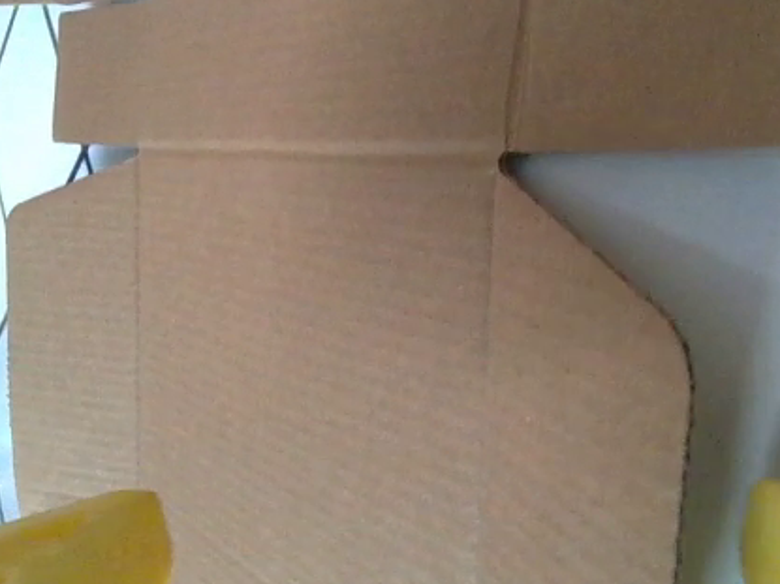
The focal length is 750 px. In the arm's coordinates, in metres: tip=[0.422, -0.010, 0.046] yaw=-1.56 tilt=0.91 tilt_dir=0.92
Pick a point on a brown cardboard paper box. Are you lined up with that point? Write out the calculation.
Brown cardboard paper box: at (403, 414)
Going straight down, the gripper lands at: (600, 475)
Error right in the image ≈ -0.046 m
Error up in the image ≈ 0.005 m
Image right, in the arm's axes = (cos(yaw), sin(yaw)) = (cos(-1.56), sin(-1.56)) = (0.011, -1.000)
Image up, in the arm's axes = (-sin(yaw), cos(yaw)) = (1.000, 0.011)
Move = error right × image right + error up × image up = -0.046 × (0.011, -1.000) + 0.005 × (1.000, 0.011) = (0.004, 0.046) m
New position = tip + move = (0.422, -0.010) + (0.004, 0.046) = (0.426, 0.036) m
Length of the move = √(0.004² + 0.046²) = 0.046 m
Lined up (within 0.02 m)? 0.046 ≥ 0.02, so no
